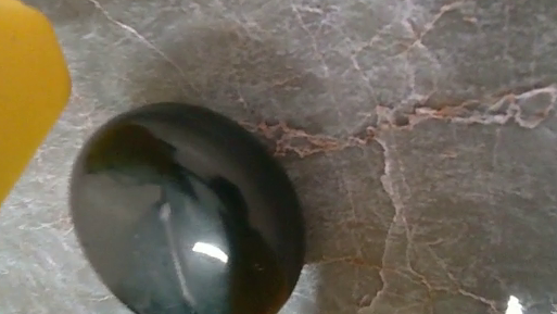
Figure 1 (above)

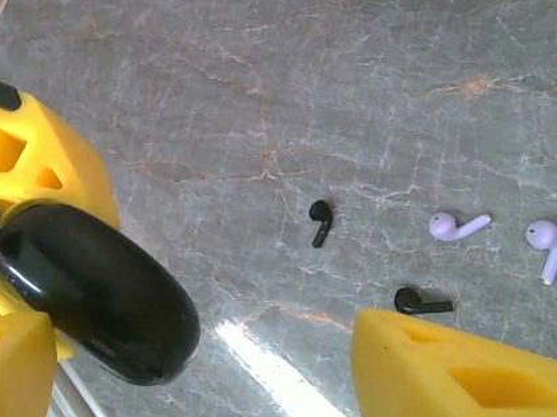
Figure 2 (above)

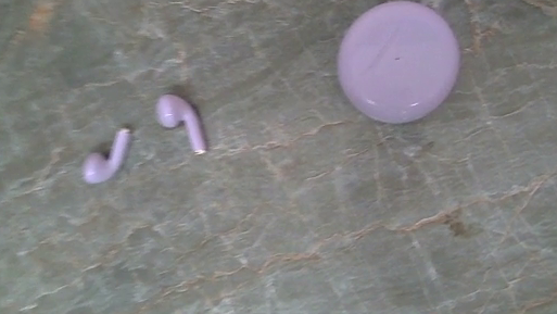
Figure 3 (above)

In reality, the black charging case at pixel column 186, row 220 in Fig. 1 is 48mm wide.
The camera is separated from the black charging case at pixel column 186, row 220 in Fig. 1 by 72mm.
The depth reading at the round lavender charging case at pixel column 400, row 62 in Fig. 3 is 170mm.
